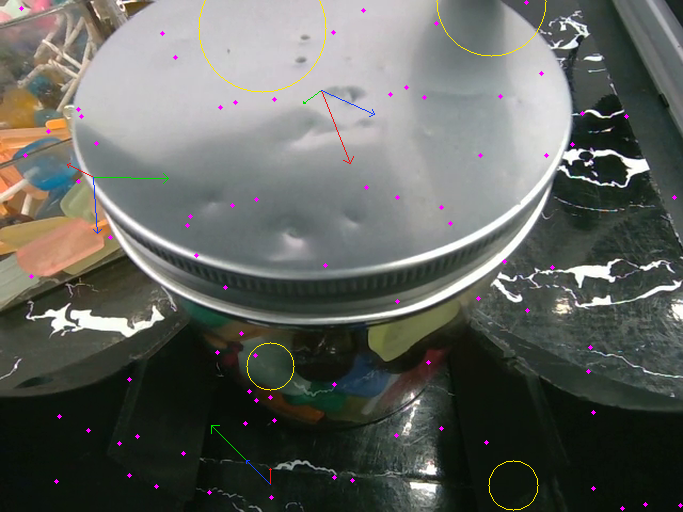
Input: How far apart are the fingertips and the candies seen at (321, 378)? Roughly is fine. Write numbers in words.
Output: sixty-seven millimetres
